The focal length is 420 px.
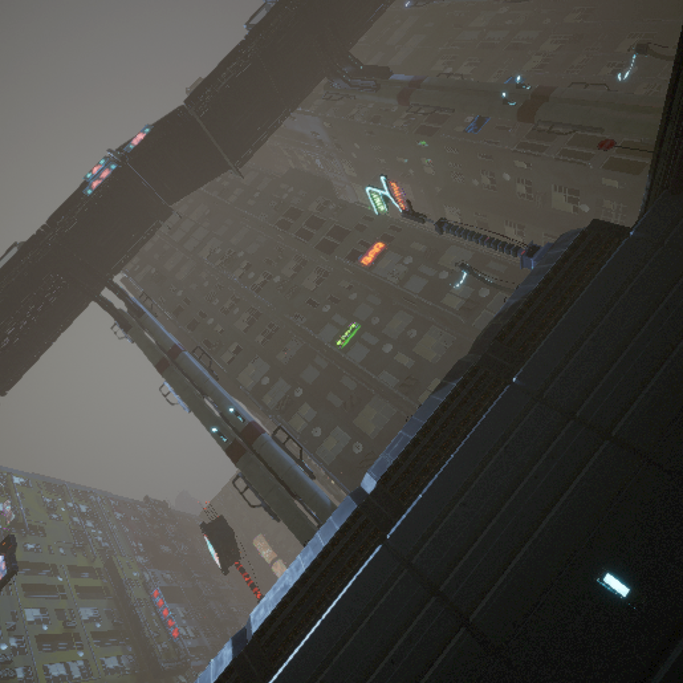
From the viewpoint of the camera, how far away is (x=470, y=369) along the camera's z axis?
14.2 meters

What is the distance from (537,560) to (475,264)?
22150mm

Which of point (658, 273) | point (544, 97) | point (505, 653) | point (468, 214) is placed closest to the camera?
point (505, 653)

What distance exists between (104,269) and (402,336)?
893 inches

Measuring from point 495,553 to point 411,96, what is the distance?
28815 mm

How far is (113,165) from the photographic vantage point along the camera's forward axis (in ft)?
91.2

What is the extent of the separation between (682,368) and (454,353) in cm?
1546

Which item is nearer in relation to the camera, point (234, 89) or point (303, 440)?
point (303, 440)

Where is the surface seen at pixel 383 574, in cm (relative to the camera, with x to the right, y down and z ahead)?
(115, 650, 1153)

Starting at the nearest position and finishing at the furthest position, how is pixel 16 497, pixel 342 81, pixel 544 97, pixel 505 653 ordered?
pixel 505 653
pixel 544 97
pixel 342 81
pixel 16 497

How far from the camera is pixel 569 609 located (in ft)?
32.5

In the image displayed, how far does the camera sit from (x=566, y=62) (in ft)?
118

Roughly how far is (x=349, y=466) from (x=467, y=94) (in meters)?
24.1

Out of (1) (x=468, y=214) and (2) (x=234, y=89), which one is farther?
(1) (x=468, y=214)

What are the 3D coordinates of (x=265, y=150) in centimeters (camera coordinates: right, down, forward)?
(-1036, -2559, 5813)

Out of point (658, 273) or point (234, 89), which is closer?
point (658, 273)

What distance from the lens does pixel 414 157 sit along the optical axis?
38.4 meters

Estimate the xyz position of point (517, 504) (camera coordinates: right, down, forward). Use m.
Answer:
(4.61, 4.31, 11.21)

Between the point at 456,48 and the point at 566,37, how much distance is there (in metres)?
9.39

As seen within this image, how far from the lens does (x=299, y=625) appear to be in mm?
12335

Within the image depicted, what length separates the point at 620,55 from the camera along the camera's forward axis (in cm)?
3308

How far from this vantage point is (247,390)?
29826mm

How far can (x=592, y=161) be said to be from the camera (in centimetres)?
2782
